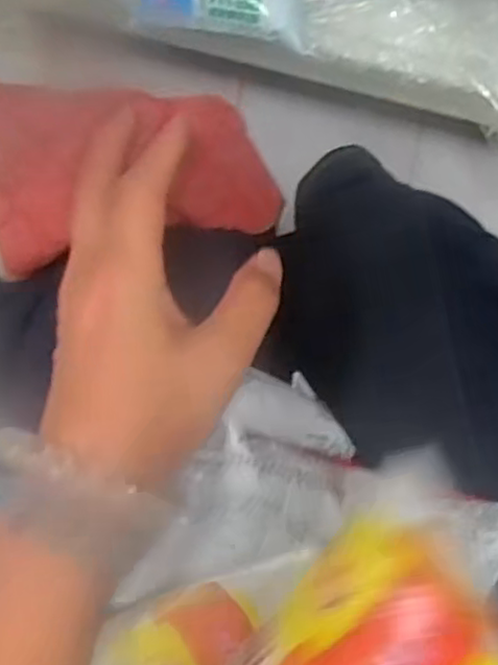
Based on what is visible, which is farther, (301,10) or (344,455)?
(301,10)

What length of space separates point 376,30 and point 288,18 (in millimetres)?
84

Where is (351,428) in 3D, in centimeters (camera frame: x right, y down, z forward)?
(4.6, 4.4, 32.1)

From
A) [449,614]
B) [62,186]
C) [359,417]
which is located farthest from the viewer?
[359,417]

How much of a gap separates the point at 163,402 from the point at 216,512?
0.171ft

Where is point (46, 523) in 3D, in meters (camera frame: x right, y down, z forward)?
(-0.064, 0.061, 0.227)

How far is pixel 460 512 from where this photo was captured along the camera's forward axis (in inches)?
11.03

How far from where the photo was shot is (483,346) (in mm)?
317

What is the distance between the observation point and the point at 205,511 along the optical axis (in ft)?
0.884

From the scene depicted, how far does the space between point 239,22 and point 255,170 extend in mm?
272

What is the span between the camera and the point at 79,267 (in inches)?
10.30

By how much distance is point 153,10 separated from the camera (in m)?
0.556

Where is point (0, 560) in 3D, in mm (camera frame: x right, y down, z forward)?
(-79, 72, 227)

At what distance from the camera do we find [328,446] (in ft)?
0.998

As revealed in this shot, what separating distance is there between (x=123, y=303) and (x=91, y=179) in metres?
0.057

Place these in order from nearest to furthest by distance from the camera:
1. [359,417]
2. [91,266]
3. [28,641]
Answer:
[28,641] < [91,266] < [359,417]

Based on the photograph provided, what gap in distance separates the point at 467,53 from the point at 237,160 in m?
0.382

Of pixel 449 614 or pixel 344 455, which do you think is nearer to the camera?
pixel 449 614

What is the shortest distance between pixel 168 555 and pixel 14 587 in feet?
0.217

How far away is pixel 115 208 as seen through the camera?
0.852 ft

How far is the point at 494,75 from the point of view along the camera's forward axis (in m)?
0.615

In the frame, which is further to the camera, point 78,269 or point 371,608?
point 78,269

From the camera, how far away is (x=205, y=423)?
0.255 metres
